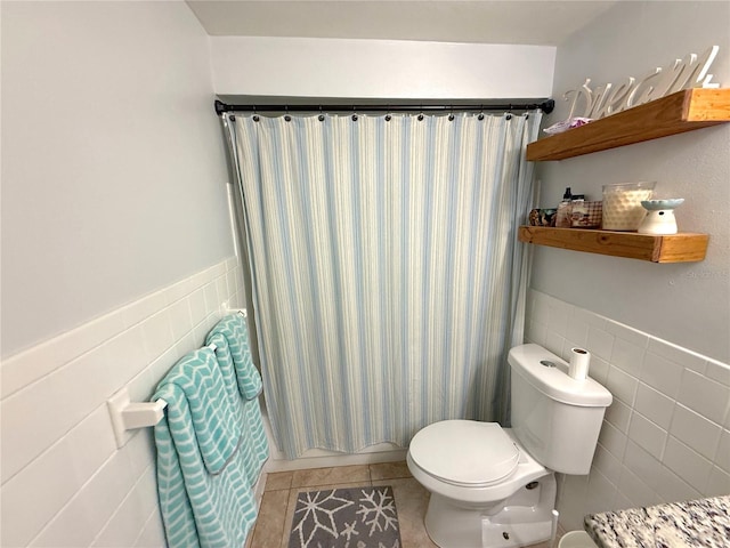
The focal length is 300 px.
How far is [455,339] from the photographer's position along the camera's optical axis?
1.57 m

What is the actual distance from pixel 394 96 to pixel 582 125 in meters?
0.74

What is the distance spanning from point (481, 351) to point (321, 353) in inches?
33.7

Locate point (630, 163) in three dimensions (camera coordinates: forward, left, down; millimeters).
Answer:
(1023, -908, -377)

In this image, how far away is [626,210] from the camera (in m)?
0.94

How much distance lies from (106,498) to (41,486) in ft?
0.57

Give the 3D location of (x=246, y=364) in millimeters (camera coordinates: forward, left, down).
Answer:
(1100, 434, 334)

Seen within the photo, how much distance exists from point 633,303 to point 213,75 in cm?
183

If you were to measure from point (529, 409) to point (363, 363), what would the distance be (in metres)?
0.77

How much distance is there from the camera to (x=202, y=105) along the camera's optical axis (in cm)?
114

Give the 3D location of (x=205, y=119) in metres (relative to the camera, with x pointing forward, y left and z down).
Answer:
(1.16, 0.62, -0.60)

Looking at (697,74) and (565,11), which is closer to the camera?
(697,74)

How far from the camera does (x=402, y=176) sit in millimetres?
1376

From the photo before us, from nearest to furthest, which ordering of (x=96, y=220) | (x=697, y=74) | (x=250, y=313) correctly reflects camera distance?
(x=96, y=220) → (x=697, y=74) → (x=250, y=313)

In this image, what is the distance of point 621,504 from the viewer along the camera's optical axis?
3.60 feet

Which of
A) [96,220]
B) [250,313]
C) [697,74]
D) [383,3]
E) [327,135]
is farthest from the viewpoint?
[250,313]

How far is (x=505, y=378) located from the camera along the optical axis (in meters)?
1.65

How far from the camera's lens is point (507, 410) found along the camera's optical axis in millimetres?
1675

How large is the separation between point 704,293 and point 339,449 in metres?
1.66

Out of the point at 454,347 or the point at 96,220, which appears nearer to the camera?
the point at 96,220

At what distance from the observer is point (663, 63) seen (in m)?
0.93

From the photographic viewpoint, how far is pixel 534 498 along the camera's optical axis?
4.43ft

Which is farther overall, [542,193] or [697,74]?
[542,193]
